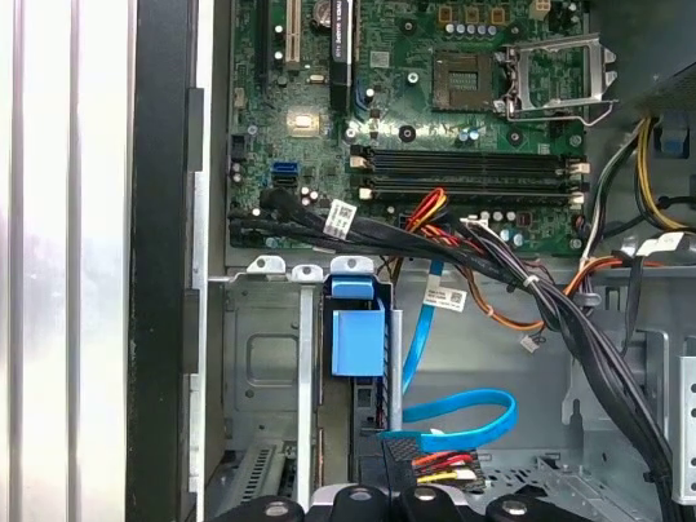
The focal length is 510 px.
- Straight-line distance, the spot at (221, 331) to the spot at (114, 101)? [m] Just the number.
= 0.180
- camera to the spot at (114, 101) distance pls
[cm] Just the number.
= 36.2
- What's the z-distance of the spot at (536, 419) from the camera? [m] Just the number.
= 0.365
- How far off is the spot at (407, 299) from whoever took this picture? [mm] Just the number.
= 361
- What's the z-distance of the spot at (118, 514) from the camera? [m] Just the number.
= 0.355
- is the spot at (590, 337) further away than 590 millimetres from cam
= Nope.
